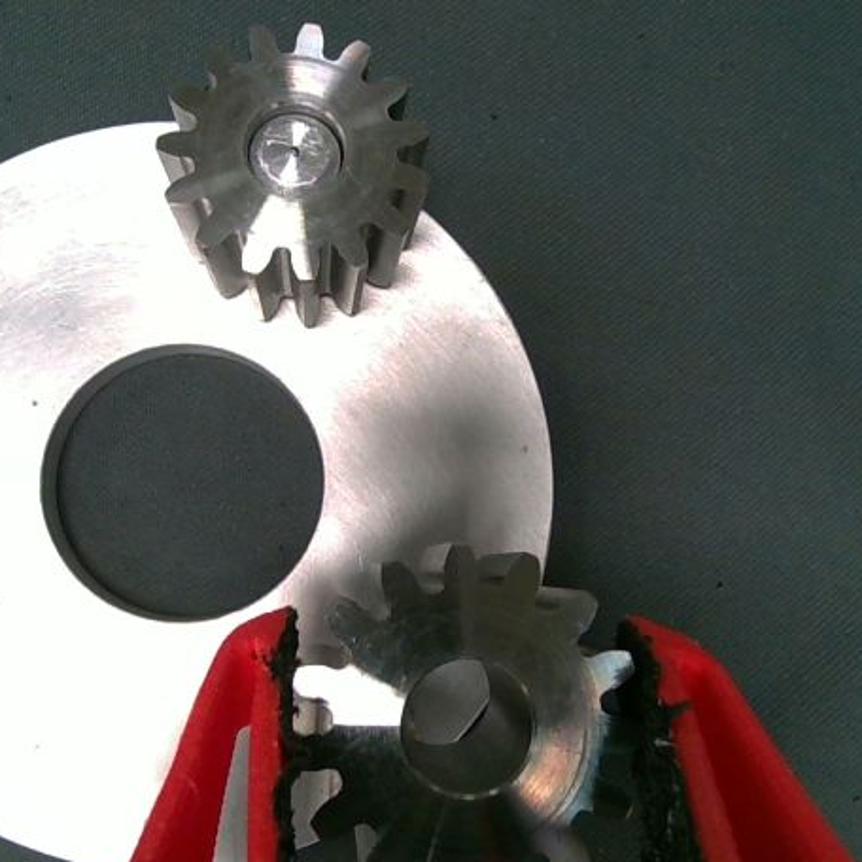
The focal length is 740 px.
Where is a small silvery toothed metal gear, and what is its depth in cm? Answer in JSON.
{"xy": [467, 726], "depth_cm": 8.6}
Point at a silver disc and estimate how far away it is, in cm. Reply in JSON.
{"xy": [31, 700], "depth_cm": 12.5}
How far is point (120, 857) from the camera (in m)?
0.125
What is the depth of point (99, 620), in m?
0.127
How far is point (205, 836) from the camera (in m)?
0.071
